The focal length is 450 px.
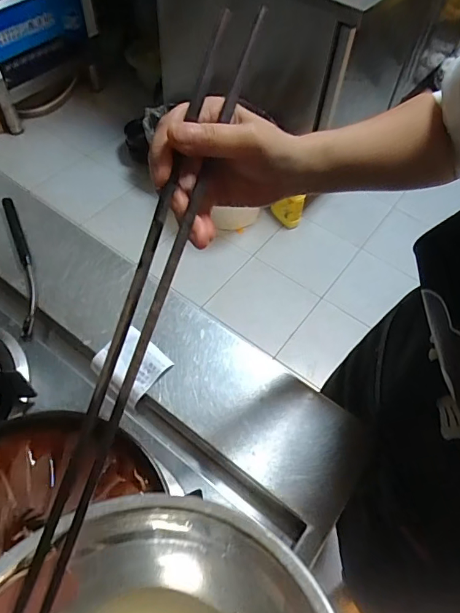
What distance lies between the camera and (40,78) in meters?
1.776

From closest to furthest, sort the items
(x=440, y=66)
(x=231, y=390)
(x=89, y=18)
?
(x=231, y=390) → (x=89, y=18) → (x=440, y=66)

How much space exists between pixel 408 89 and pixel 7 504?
91.07 inches

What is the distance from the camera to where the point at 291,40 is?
139.5cm

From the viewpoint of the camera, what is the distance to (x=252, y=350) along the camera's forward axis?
4.709ft

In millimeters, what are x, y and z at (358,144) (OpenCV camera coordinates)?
(108, -135, 366)

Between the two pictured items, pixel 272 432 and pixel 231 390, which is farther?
pixel 231 390

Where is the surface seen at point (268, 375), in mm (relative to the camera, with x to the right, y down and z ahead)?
(120, 210, 1397)

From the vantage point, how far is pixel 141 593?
0.924ft

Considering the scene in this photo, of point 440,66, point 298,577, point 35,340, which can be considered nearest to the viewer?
point 298,577

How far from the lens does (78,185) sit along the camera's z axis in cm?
173.8

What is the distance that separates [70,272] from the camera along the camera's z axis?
60.2cm

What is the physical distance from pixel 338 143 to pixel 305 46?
134.6 centimetres

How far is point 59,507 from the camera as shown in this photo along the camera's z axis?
0.270 metres

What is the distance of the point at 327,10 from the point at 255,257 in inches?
31.56

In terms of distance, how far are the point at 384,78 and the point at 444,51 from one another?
668 millimetres

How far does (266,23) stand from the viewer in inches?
48.55

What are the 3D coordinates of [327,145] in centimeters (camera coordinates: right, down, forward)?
(7.6, -12.6, 34.3)

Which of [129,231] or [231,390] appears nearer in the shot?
[231,390]

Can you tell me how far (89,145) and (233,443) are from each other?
5.609ft

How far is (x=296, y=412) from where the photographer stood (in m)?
0.517

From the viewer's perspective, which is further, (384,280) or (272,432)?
(384,280)

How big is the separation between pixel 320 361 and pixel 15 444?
1.148m
